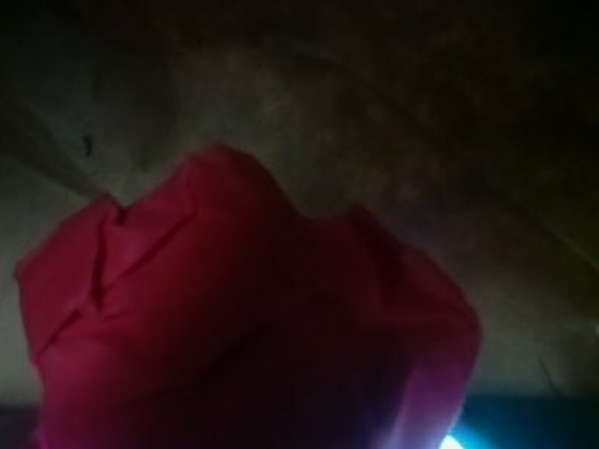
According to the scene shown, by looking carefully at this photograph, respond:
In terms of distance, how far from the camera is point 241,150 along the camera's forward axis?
57 mm

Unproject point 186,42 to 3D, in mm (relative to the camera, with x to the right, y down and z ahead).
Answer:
(-12, -20, 54)

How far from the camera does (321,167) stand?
2.30 inches

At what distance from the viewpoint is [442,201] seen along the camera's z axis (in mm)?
60

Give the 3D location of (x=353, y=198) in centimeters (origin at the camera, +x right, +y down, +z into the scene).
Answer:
(0.6, -0.3, 5.9)

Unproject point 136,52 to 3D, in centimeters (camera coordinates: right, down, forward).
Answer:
(-1.8, -1.9, 5.4)

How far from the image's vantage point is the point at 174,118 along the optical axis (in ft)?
0.18

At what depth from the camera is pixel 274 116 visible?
0.06 meters

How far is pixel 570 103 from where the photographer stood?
59mm

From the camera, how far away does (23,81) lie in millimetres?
52

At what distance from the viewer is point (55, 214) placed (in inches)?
2.12

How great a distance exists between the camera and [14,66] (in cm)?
5.1

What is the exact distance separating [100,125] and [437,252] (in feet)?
0.14
